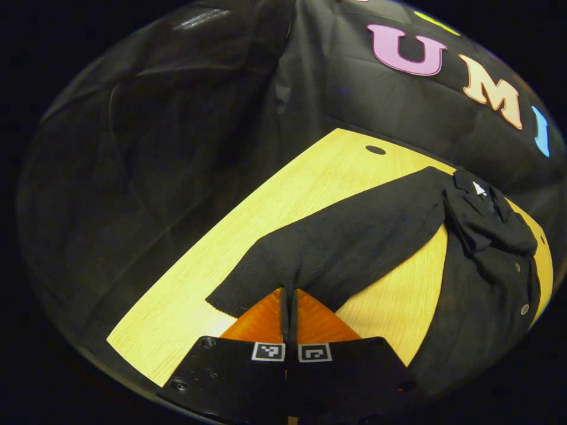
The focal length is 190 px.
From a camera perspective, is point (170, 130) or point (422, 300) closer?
point (422, 300)

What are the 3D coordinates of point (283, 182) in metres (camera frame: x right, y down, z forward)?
(-0.001, -0.048, 0.264)

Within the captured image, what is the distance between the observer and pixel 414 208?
21.8 cm

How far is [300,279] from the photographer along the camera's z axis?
0.480ft

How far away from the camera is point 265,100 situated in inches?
20.27

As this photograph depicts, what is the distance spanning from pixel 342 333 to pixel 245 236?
13.9cm

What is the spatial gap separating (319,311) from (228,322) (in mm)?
73

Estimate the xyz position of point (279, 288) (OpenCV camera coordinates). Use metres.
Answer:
(-0.004, 0.064, 0.129)

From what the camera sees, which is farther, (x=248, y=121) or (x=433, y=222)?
(x=248, y=121)

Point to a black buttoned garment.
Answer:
(498, 278)

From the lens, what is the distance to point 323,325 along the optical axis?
0.084 meters

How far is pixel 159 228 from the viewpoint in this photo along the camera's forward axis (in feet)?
1.020

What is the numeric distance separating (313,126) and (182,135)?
56.5 centimetres

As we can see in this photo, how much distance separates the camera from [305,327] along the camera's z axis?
0.083 m

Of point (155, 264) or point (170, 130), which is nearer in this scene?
point (170, 130)

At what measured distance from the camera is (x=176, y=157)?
1.013 ft

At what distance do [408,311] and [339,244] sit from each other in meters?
0.104

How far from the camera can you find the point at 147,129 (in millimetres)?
223

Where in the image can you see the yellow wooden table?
(299, 188)
